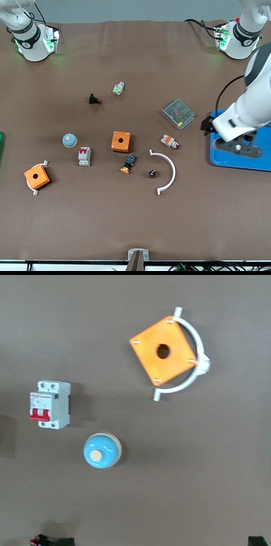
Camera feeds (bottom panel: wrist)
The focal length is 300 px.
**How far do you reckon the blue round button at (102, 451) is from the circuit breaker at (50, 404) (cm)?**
11

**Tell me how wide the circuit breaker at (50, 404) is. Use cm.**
6

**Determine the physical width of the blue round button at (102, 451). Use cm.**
6

